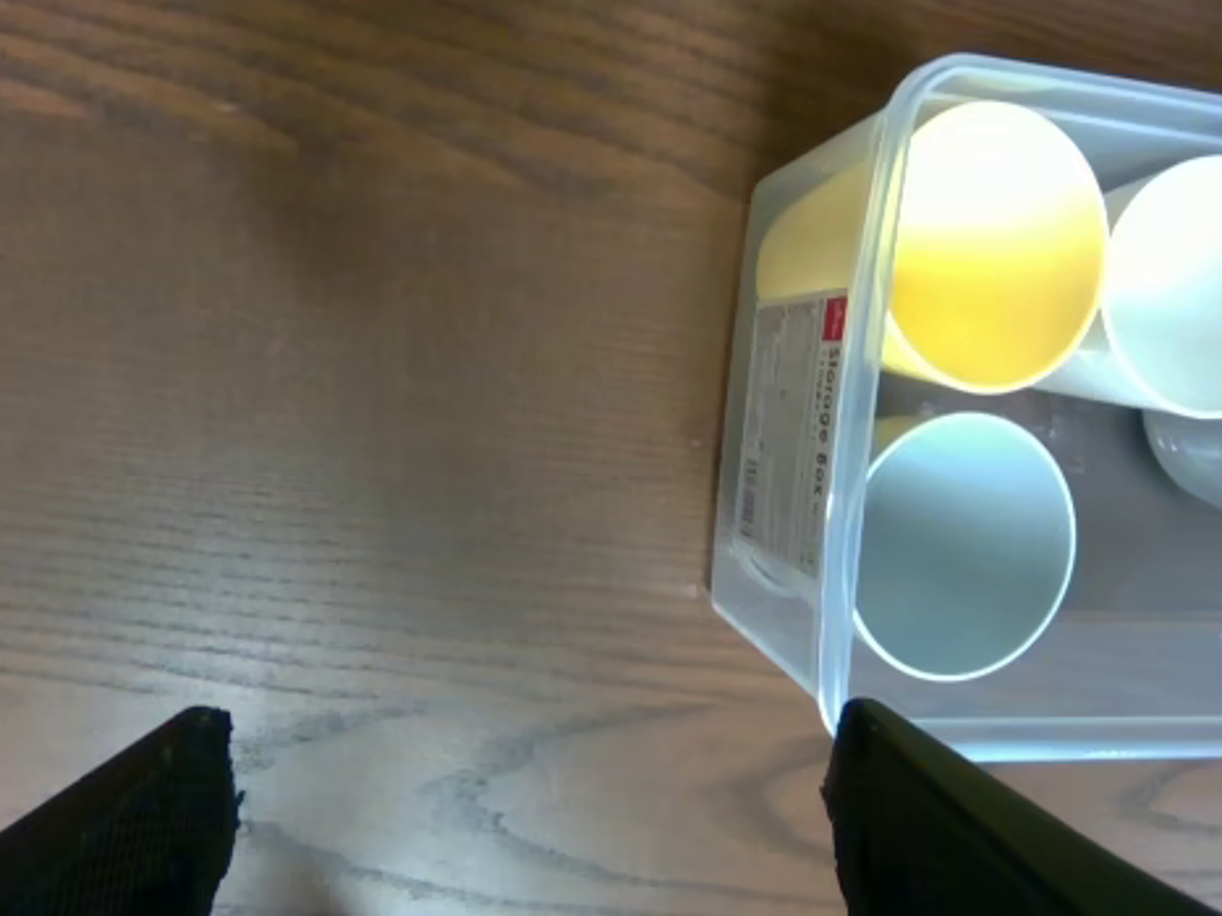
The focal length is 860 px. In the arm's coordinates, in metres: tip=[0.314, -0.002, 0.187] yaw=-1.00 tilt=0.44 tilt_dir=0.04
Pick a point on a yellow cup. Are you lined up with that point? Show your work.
Yellow cup: pixel (998, 260)
Going straight down, the gripper lands at: (382, 512)
Gap right in the picture ≈ 0.171 m
Gap up in the picture ≈ 0.081 m
Picture right, in the arm's axes = (cos(yaw), sin(yaw)) = (cos(-1.00), sin(-1.00)) = (0.540, -0.841)
Picture up, in the arm's axes = (-sin(yaw), cos(yaw)) = (0.841, 0.540)
Move = gap right × picture right + gap up × picture up = 0.171 × (0.540, -0.841) + 0.081 × (0.841, 0.540) = (0.160, -0.100) m
Goal = tip + move = (0.314, -0.002) + (0.160, -0.100) = (0.474, -0.102) m
Length of the move = √(0.160² + (-0.100)²) = 0.189 m
Lined up (within 0.02 m)? 0.189 ≥ 0.02, so no
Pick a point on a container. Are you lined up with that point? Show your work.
Container: pixel (1139, 684)
Going straight down, the gripper lands at: (382, 512)
Gap right in the picture ≈ 0.332 m
Gap up in the picture ≈ -0.083 m
Picture right, in the arm's axes = (cos(yaw), sin(yaw)) = (cos(-1.00), sin(-1.00)) = (0.540, -0.841)
Picture up, in the arm's axes = (-sin(yaw), cos(yaw)) = (0.841, 0.540)
Move = gap right × picture right + gap up × picture up = 0.332 × (0.540, -0.841) + (-0.083) × (0.841, 0.540) = (0.109, -0.324) m
Goal = tip + move = (0.314, -0.002) + (0.109, -0.324) = (0.423, -0.326) m
Length of the move = √(0.109² + (-0.324)²) = 0.342 m
Lined up (within 0.02 m)? 0.342 ≥ 0.02, so no
